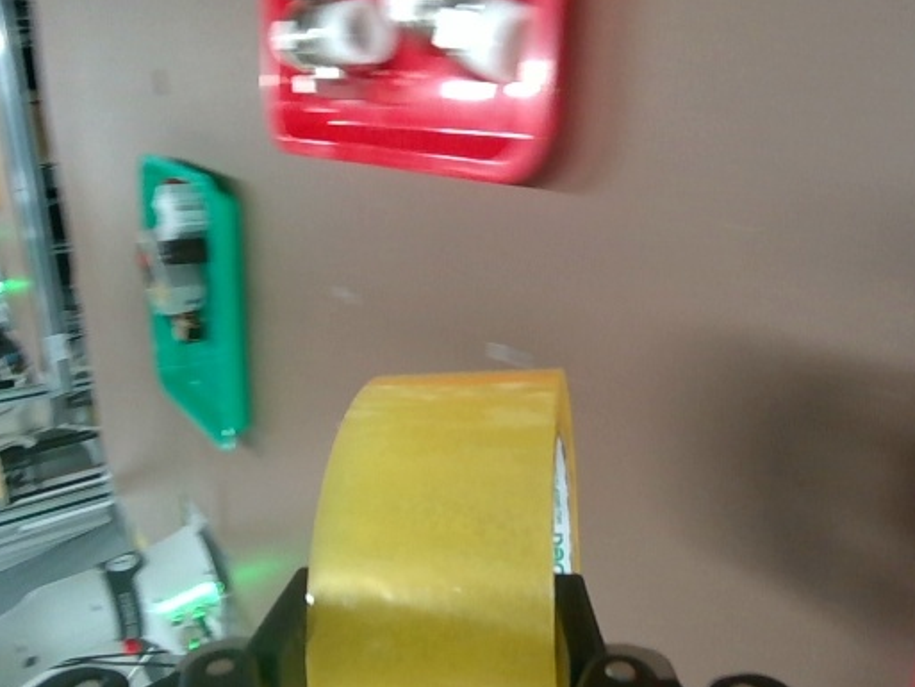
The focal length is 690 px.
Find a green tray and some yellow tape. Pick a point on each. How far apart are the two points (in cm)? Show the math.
Green tray: pixel (202, 373), depth ≈ 91.6 cm
Yellow tape: pixel (446, 507), depth ≈ 12.6 cm
Offset across the image ≈ 37.5 cm
Depth offset = 91.6 − 12.6 = 79.0 cm
Straight-line distance = √(offset across the image² + depth offset²) = √(37.5² + 79.0²) = 87.4 cm
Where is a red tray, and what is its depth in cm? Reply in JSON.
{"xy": [427, 118], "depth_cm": 47.0}
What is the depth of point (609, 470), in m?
0.410
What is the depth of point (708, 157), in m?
0.323
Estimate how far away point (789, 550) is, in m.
0.330
